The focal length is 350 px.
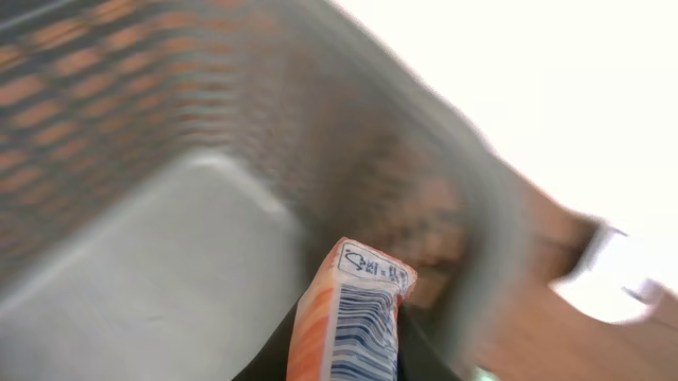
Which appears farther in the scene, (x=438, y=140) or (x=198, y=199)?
(x=198, y=199)

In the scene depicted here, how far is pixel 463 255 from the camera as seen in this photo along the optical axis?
206mm

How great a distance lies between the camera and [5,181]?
0.26 meters

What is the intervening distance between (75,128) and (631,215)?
746 mm

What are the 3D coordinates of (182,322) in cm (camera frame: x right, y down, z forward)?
(-15.9, 13.1, 34.2)

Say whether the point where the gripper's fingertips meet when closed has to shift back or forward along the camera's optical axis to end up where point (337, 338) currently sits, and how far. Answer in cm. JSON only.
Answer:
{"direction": "back", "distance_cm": 3.3}

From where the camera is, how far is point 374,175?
0.905ft

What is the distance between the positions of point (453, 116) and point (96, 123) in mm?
297

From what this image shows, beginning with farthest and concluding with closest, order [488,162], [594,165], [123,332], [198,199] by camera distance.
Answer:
[594,165] > [198,199] > [123,332] > [488,162]

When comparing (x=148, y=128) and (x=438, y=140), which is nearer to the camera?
(x=438, y=140)

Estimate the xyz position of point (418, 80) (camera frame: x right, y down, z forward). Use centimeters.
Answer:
(4.9, -6.9, 21.5)

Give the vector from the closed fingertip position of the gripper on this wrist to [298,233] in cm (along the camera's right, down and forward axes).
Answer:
(-5.1, 1.7, 31.7)

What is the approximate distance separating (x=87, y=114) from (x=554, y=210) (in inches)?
26.14

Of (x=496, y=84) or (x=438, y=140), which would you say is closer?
(x=438, y=140)

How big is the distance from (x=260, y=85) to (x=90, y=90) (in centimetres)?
13.5

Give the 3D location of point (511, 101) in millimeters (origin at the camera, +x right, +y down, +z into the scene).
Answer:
(264, -141, 533)

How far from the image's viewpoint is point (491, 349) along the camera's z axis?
0.46 metres

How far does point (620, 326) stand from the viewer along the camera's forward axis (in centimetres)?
54.2

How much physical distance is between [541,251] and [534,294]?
0.248 ft

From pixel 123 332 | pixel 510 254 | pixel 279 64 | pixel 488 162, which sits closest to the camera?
pixel 510 254

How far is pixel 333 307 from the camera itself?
66 mm

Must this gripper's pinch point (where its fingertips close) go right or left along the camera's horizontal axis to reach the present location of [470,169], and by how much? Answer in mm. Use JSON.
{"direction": "right", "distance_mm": 77}

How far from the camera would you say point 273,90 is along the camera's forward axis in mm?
280

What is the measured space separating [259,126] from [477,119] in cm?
41.1

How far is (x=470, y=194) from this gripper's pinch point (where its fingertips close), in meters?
0.14

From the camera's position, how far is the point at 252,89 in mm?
292

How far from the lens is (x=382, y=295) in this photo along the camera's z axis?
0.236ft
